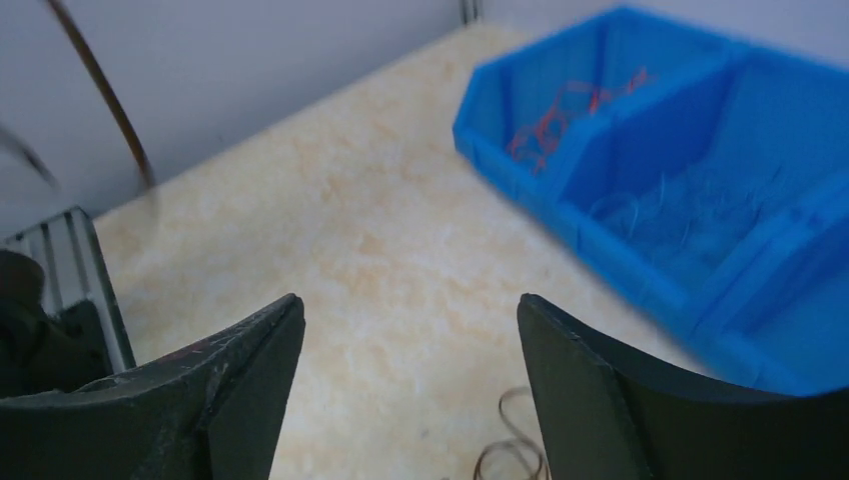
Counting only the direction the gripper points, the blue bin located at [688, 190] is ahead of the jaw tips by 9.2 inches.
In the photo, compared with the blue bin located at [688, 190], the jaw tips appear lower.
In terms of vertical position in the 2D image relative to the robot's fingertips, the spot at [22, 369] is further down.
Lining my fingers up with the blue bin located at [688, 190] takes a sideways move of 10.5 inches right.
